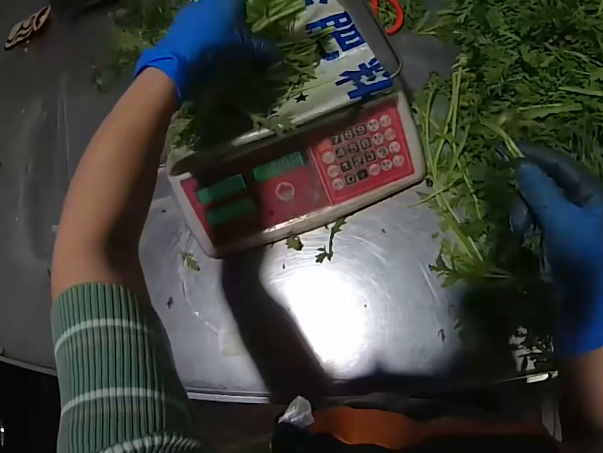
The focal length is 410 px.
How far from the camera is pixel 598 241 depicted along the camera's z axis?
222 millimetres

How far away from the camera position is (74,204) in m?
0.253

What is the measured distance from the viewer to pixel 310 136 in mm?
490

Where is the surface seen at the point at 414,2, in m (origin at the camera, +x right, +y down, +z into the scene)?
(0.185, -0.374, 0.589)

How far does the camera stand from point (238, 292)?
55.3 cm

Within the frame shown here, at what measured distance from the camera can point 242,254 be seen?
554 mm

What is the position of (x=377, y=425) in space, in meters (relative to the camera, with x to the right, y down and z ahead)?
(0.049, 0.138, 0.254)

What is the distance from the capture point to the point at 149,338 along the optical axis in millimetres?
229

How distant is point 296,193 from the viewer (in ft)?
1.695

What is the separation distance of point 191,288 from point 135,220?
279 millimetres

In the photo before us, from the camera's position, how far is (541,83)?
1.260 ft

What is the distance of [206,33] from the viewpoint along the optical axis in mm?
322

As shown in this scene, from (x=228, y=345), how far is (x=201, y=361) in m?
0.049

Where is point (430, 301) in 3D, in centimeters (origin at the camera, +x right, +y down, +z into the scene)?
(16.2, 9.7, 49.4)

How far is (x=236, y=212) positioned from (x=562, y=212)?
1.304 ft
